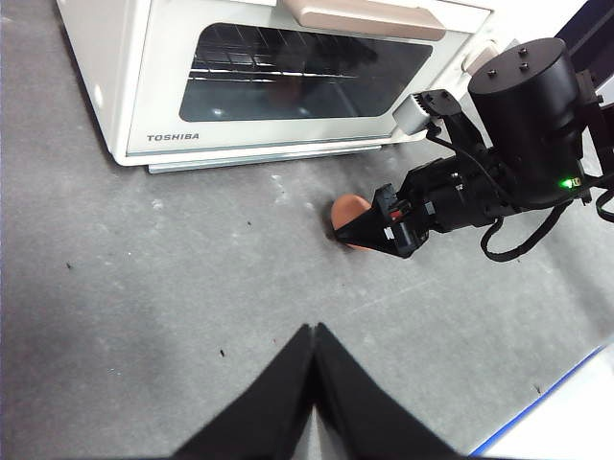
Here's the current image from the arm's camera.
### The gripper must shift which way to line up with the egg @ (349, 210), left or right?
To grasp the egg @ (349, 210), the jaws have to slide right.

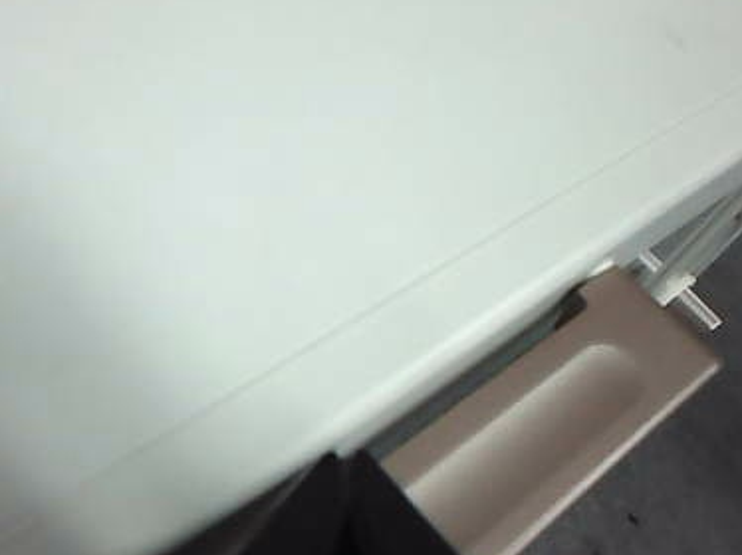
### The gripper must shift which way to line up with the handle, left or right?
To grasp the handle, the jaws have to slide right.

